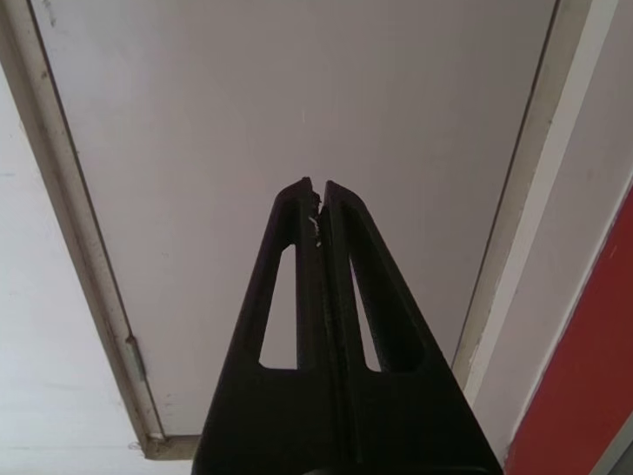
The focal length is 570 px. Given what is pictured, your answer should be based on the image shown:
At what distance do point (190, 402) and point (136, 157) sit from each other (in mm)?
512

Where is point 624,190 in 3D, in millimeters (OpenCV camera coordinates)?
(348, -54, 671)

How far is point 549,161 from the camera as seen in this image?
26.00 inches

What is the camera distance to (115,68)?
21.95 inches

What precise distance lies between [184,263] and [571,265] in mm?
500

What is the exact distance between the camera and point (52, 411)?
3.021 feet

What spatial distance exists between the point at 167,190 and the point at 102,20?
0.211 m

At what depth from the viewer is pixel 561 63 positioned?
0.599 metres

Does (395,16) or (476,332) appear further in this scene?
(476,332)

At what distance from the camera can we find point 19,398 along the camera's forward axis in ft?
2.913

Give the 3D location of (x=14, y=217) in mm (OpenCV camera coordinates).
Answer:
(-358, -24, 640)

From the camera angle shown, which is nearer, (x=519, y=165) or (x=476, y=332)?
(x=519, y=165)

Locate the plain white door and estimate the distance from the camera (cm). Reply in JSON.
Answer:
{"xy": [300, 78], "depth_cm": 58.4}

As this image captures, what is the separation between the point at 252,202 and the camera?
68.7 cm

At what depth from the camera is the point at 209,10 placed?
0.528 m

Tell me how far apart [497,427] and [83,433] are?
72.3cm

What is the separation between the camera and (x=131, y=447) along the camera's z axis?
101.7 centimetres

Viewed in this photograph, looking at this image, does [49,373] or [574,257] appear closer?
[574,257]
